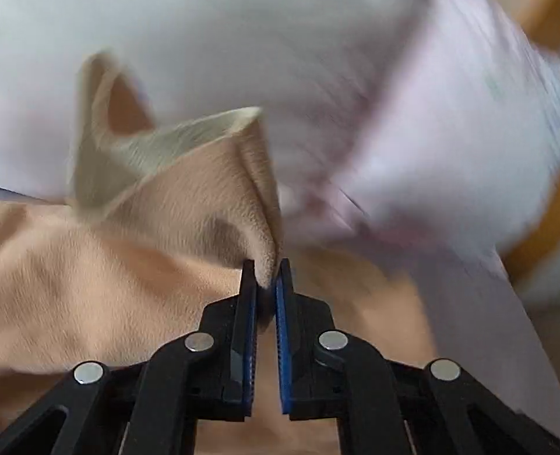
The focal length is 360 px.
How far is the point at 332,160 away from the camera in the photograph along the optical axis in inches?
16.22

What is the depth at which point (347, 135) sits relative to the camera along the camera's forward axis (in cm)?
39.9

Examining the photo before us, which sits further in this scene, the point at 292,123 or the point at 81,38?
the point at 292,123

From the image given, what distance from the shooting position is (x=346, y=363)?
0.07 m

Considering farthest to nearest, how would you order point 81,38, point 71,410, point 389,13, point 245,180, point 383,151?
1. point 383,151
2. point 389,13
3. point 81,38
4. point 245,180
5. point 71,410

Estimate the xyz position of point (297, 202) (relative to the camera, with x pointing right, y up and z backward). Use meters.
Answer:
(0.020, 0.029, -0.414)

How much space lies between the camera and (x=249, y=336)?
8.5 centimetres

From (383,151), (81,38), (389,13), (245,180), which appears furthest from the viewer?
(383,151)

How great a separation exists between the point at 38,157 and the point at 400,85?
1.282ft

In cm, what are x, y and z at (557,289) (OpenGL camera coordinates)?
(153.7, -40.4, -155.6)

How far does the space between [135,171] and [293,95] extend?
21.2cm

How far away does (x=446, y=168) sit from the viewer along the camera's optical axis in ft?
1.47

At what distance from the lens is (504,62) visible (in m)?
0.34

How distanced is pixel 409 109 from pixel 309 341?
1.284 feet

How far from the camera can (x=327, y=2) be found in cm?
26.2

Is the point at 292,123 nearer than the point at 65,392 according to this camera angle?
No

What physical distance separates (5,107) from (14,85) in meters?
0.02

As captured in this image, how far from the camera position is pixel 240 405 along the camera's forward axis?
0.218ft

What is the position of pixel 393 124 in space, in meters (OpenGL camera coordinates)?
(0.142, 0.125, -0.421)

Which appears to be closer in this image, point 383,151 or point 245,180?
point 245,180

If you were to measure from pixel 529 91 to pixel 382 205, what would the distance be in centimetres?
26.0

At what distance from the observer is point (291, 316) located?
0.09 m

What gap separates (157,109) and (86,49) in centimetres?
7.6
